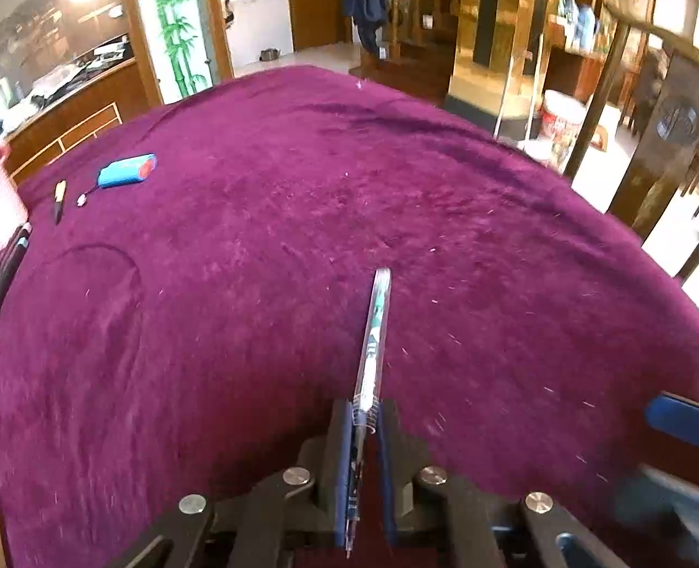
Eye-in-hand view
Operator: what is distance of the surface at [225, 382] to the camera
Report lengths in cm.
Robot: 14.6 cm
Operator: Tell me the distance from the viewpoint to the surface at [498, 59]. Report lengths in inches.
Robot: 57.7 in
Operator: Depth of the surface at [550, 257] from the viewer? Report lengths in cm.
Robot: 18.7 cm
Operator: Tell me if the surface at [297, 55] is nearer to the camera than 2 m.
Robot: no
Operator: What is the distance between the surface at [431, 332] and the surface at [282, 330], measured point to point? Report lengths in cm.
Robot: 7.2 cm
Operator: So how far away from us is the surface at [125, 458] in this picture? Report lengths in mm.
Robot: 120 mm
